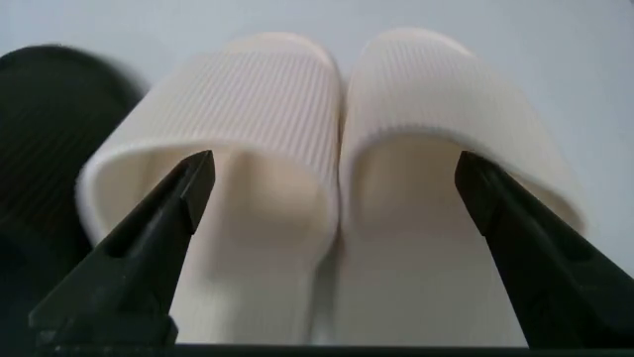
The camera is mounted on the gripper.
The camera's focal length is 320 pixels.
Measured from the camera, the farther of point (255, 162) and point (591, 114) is point (591, 114).
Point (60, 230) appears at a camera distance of 11.7 cm.
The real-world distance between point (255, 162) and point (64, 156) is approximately 7.9 cm.
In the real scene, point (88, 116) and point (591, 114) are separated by 27.4 cm, point to point.
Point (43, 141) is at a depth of 13.0 cm.
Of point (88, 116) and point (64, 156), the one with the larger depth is point (88, 116).
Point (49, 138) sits 13.2 cm from the camera.
